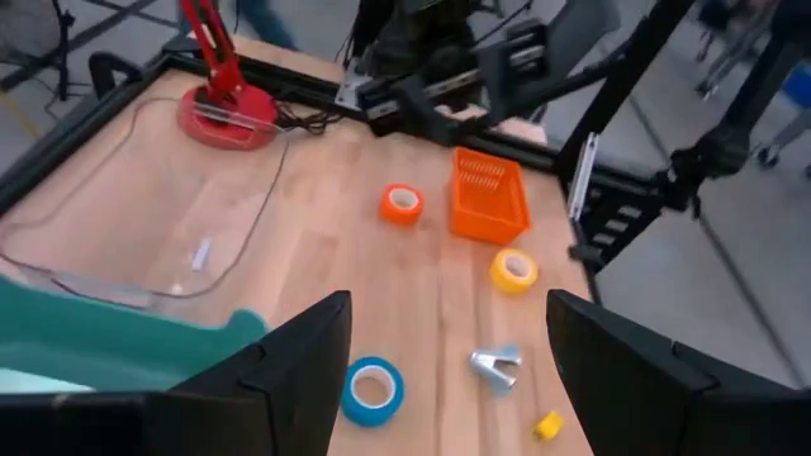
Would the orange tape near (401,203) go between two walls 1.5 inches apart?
No
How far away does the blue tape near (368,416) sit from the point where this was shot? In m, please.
0.377 metres
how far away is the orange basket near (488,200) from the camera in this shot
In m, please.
0.679 metres
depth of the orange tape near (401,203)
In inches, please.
23.4 inches
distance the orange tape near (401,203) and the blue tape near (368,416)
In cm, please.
30.4 centimetres
